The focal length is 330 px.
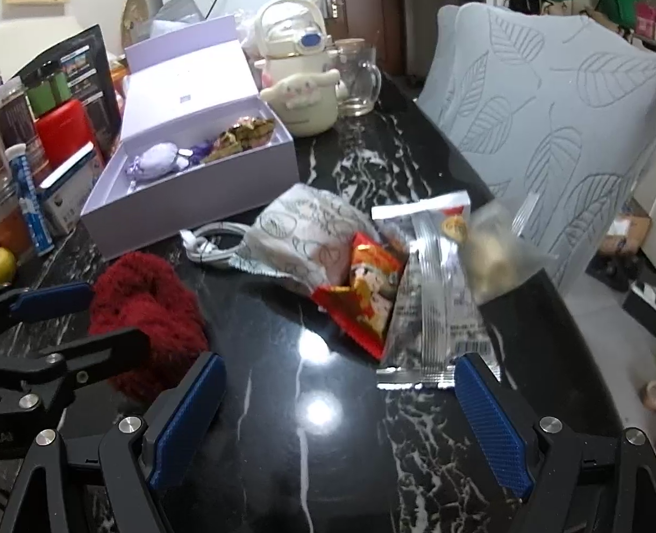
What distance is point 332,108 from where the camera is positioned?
0.41 m

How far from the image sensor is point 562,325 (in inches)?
7.12

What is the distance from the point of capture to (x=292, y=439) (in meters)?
0.16

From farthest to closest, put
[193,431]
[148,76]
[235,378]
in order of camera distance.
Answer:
[148,76], [235,378], [193,431]

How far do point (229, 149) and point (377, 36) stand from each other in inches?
152.01

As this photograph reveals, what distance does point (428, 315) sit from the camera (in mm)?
163

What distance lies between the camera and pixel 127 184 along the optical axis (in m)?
0.39

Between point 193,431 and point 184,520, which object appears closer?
point 193,431

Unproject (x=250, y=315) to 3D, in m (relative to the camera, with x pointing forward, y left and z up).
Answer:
(0.220, 0.053, -0.034)

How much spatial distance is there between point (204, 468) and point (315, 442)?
0.207 ft

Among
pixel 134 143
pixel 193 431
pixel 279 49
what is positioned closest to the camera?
pixel 193 431

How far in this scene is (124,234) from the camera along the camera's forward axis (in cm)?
27.8

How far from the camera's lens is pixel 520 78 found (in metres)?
0.37

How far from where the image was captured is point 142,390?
0.457 feet

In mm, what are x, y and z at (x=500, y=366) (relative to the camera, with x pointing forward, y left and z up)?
(170, -101, -59)

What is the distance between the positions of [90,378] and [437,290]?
165mm

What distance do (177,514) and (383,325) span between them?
0.16 meters

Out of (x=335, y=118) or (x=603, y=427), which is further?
(x=335, y=118)

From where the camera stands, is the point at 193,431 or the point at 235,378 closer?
the point at 193,431

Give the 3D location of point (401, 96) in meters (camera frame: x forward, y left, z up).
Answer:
(0.550, -0.135, 0.318)

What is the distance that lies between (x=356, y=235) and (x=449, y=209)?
63mm

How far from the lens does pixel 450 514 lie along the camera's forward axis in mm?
116

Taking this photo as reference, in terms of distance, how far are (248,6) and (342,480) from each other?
1269 mm
